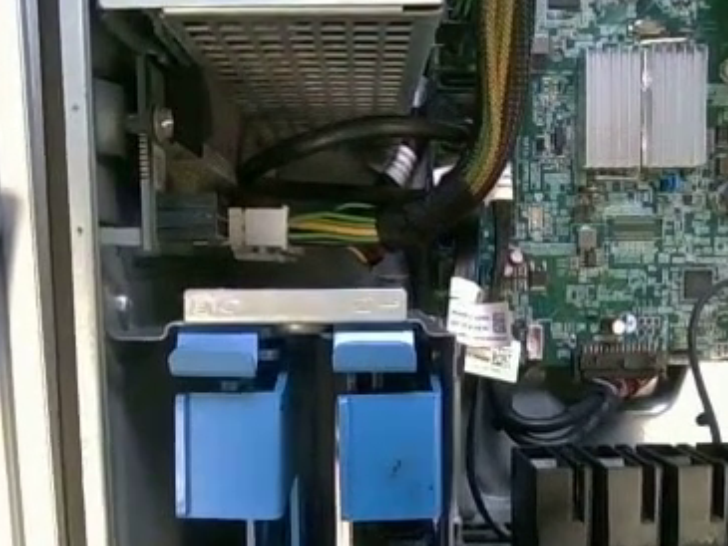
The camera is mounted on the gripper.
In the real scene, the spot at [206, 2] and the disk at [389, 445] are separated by 0.091 meters, point to point.
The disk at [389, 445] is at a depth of 0.157 meters.
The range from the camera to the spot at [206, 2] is 0.148 meters.
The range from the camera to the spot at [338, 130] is 0.213 meters.
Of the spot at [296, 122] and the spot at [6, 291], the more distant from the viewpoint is the spot at [6, 291].
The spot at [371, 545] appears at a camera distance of 0.162 meters.
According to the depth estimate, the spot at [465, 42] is 0.290 meters from the camera.
